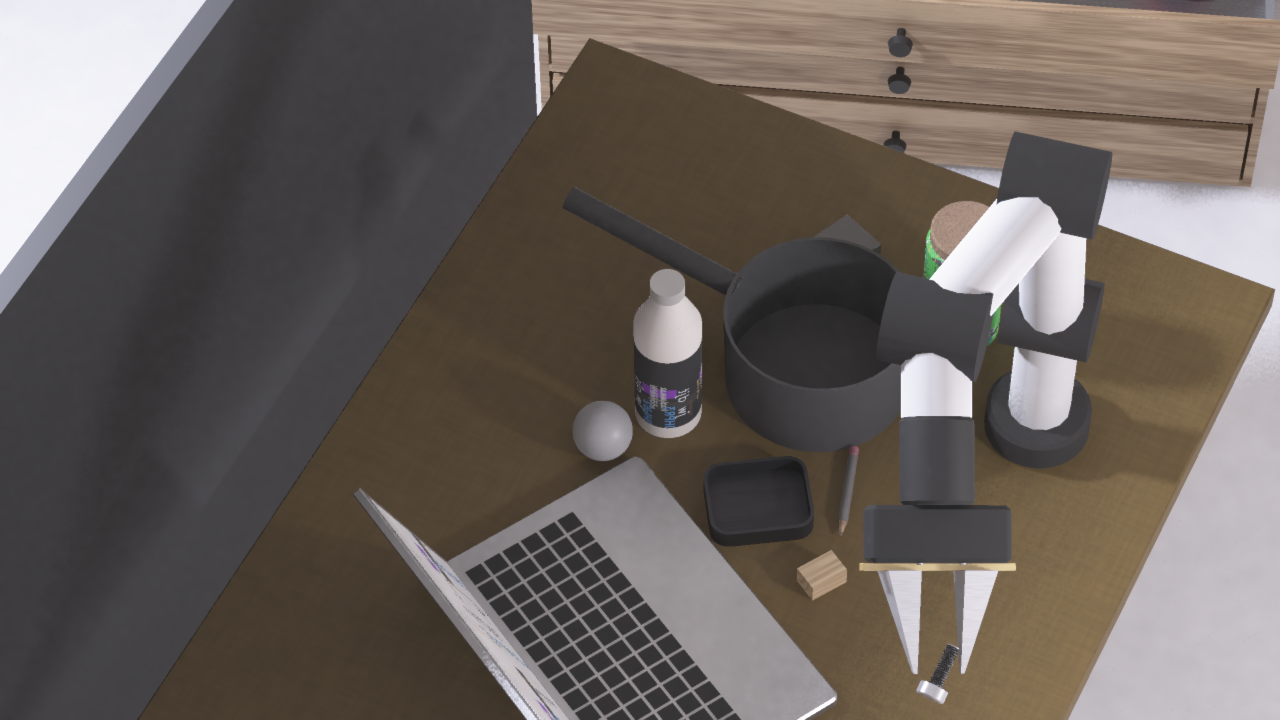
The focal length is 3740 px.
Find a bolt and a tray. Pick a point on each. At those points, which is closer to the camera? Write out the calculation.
Bolt: pixel (939, 676), depth ≈ 285.5 cm
Tray: pixel (758, 501), depth ≈ 327.0 cm
Depths: 285.5 < 327.0
Answer: bolt
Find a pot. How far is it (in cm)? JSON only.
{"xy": [790, 331], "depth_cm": 337.9}
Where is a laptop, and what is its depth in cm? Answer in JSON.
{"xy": [615, 611], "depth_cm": 319.2}
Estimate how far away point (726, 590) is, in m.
3.21
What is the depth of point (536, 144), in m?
3.52
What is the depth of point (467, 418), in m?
3.33
